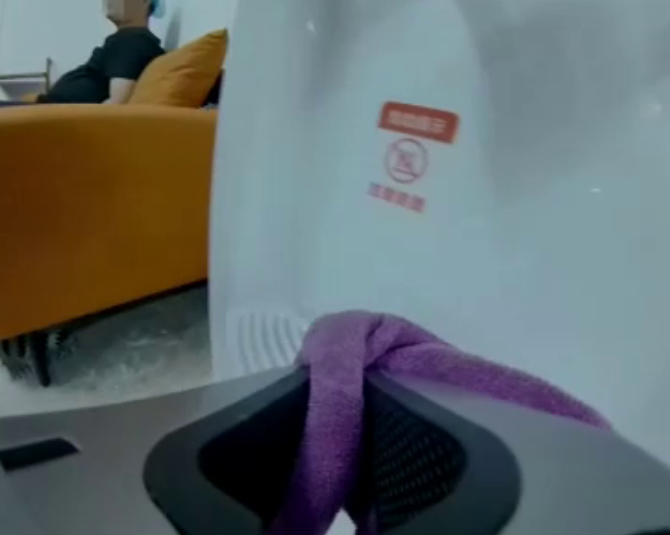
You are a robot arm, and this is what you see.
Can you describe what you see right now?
My gripper is holding a purple cloth in front of a glossy white surface with red markings, and a person is sitting on an orange sofa off to the left.
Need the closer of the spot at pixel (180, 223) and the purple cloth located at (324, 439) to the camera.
The purple cloth located at (324, 439).
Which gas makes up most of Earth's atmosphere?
Nitrogen
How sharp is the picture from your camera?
It is rather soft and blurry, so the small printed characters are hard to read.
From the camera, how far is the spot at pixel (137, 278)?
21.0 in.
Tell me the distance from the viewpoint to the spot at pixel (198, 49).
19.1 in.
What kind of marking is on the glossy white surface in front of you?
It has a red label with pale lettering, and below it a red circular symbol and a line of red characters.
